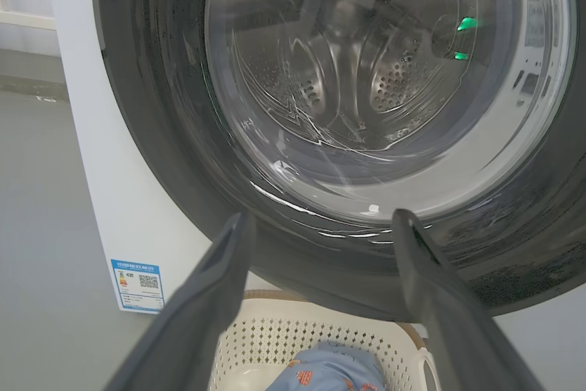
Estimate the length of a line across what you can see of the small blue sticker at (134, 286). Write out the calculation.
True span: about 6.8 cm
Edges: (115, 284), (161, 289)
Span in the image = sqrt((161 - 115)^2 + (289 - 284)^2) = 46 px
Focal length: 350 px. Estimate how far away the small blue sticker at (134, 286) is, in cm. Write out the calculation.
Depth = focal length * true span / span in the image = 350 * 6.8 / 46 = 51.7 cm
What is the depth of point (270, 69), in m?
0.38
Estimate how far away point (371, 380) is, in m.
0.44
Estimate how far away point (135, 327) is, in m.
0.53
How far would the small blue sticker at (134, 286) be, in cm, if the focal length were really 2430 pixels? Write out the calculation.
Depth = focal length * true span / span in the image = 2430 * 6.8 / 46 = 359.2 cm
